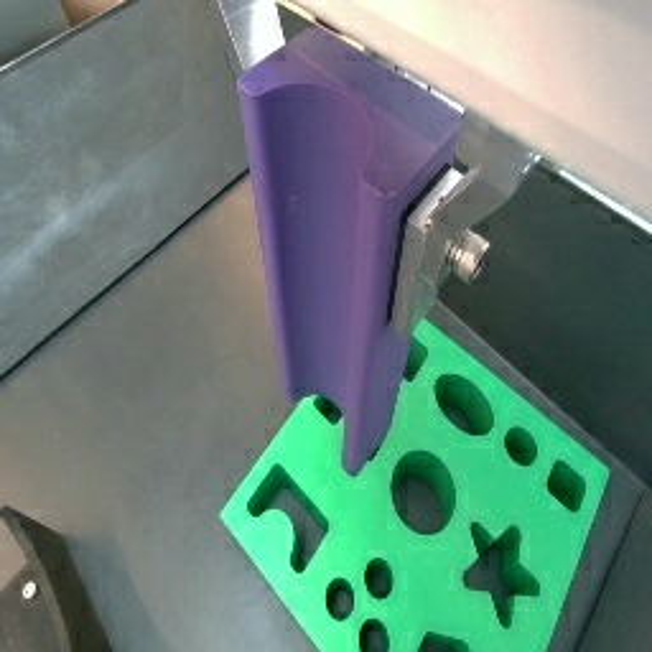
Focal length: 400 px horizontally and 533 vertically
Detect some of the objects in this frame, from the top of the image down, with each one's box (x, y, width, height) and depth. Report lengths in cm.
black plastic part: [430, 303, 214, 349]; 36.1 cm
green shape sorting board: [222, 321, 387, 331]; 31.0 cm
black plastic part: [0, 507, 110, 145]; 28.8 cm

